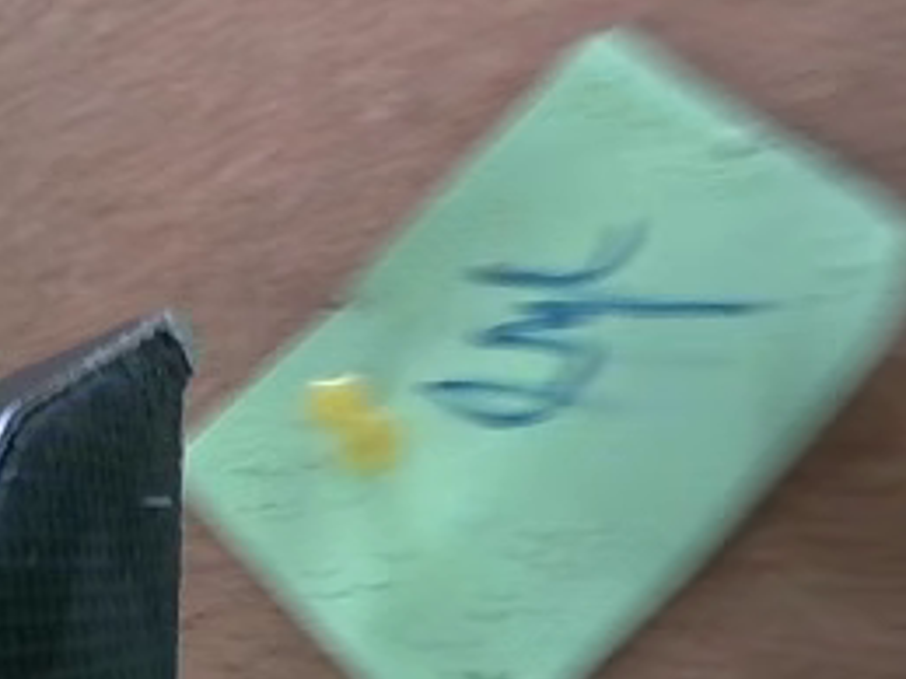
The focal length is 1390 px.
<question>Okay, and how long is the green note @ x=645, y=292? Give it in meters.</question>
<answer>0.082 meters.</answer>
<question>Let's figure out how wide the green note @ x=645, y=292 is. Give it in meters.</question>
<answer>0.054 meters or so.</answer>
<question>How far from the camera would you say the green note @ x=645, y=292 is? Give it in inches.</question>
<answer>It's about 6.4 inches away.</answer>
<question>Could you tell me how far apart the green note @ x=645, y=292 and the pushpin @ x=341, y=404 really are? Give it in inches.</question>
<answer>roughly 1.5 inches</answer>
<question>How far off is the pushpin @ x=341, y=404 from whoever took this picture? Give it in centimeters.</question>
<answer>16.2 centimeters or so.</answer>
